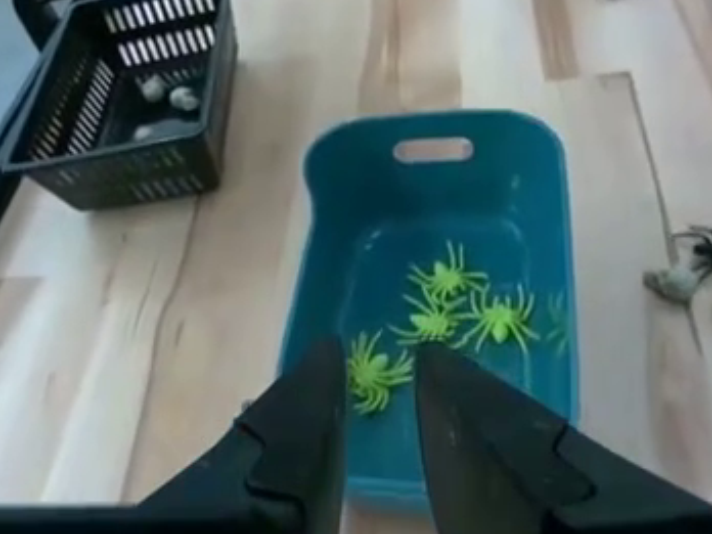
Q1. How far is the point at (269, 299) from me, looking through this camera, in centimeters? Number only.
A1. 30.9

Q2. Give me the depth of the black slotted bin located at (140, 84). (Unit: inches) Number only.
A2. 16.8

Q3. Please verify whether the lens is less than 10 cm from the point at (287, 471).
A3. Yes.

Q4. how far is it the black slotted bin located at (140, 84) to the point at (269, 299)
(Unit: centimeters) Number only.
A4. 20.7

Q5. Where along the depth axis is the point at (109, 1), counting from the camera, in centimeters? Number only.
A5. 41.0

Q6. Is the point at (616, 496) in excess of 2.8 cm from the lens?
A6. Yes.

